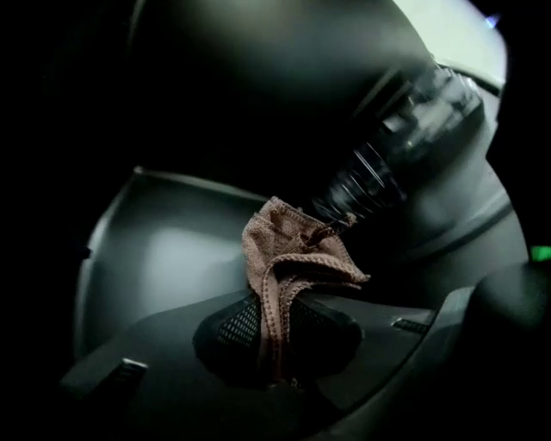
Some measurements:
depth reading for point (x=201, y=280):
12.3 cm.
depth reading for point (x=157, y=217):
12.8 cm.
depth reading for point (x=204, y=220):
15.7 cm.
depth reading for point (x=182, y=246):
12.9 cm.
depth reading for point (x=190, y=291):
11.2 cm.
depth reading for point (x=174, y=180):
15.8 cm.
